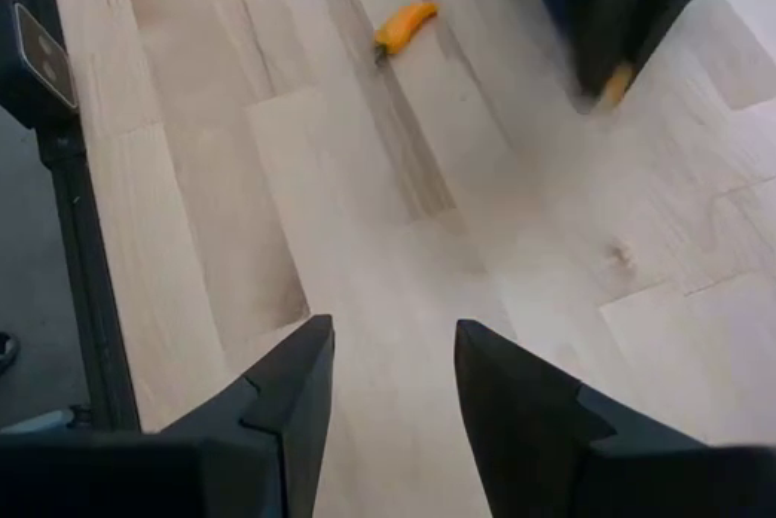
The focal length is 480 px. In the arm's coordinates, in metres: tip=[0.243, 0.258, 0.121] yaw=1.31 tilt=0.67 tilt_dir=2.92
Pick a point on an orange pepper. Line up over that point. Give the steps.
Orange pepper: at (391, 39)
Where the gripper would land: (383, 374)
Error right in the image ≈ 0.008 m
Error up in the image ≈ 0.196 m
Image right, in the arm's axes = (cos(yaw), sin(yaw)) = (cos(1.31), sin(1.31)) = (0.258, 0.966)
Image up, in the arm's axes = (-sin(yaw), cos(yaw)) = (-0.966, 0.258)
Move = error right · image right + error up · image up = 0.008 · (0.258, 0.966) + 0.196 · (-0.966, 0.258) = (-0.187, 0.058) m
Target = tip + move = (0.243, 0.258) + (-0.187, 0.058) = (0.056, 0.316) m
Distance to move = √((-0.187)² + 0.058²) = 0.196 m
Lined up to begin with (within 0.02 m)? 0.196 ≥ 0.02, so no
